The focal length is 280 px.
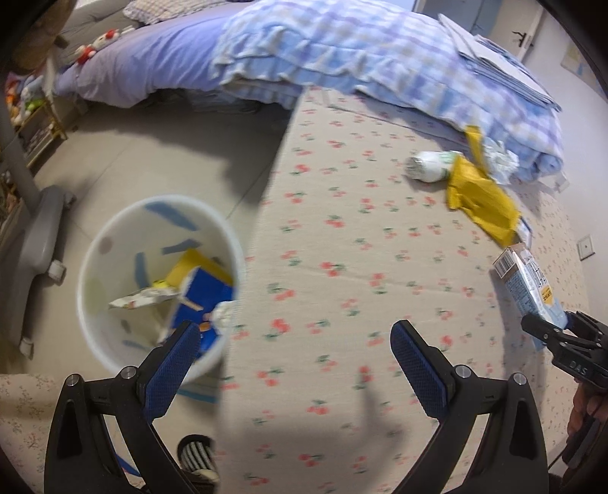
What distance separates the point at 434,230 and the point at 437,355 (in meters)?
0.20

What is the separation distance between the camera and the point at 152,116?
73.3cm

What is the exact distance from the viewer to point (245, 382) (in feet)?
0.50

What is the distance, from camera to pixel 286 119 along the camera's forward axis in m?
0.74

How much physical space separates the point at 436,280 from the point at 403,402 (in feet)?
0.39

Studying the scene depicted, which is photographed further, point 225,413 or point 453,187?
point 453,187

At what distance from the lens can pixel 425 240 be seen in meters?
0.21

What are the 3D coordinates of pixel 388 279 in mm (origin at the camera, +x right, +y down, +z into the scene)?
(80, 20, 195)

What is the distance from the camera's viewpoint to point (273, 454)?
129mm

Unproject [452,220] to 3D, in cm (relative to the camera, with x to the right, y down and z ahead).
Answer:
(18.4, -4.3, 23.1)

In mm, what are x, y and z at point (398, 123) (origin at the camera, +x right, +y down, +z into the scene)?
(156, -205, 294)

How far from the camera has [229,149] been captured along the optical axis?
0.66 m

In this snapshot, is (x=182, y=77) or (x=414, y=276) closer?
(x=414, y=276)

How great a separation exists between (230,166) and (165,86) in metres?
0.35

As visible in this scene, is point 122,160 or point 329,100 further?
point 122,160

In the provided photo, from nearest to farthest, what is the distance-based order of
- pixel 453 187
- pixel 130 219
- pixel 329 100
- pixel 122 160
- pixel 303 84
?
pixel 130 219
pixel 453 187
pixel 329 100
pixel 303 84
pixel 122 160

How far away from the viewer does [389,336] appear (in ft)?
0.57

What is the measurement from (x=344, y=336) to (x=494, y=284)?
203 mm

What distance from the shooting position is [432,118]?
0.29 metres

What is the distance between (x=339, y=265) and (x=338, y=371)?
3.42 inches

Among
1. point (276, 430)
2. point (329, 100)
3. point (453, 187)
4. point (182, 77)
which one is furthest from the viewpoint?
point (182, 77)

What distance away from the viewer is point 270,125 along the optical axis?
72.4 centimetres

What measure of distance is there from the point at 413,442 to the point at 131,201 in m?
0.81
